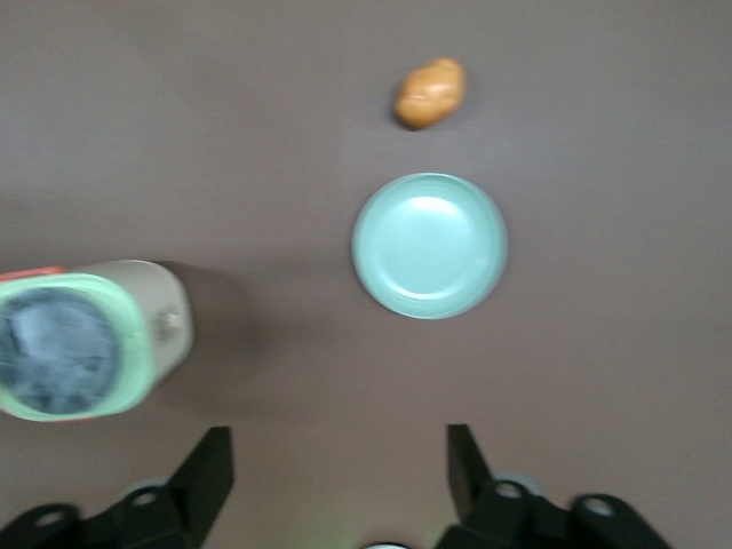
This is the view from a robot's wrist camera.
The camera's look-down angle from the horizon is 80°.
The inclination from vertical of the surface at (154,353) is 3°.
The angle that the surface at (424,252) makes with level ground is 1°.
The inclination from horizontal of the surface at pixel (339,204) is 0°.
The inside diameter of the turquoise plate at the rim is 7 inches.
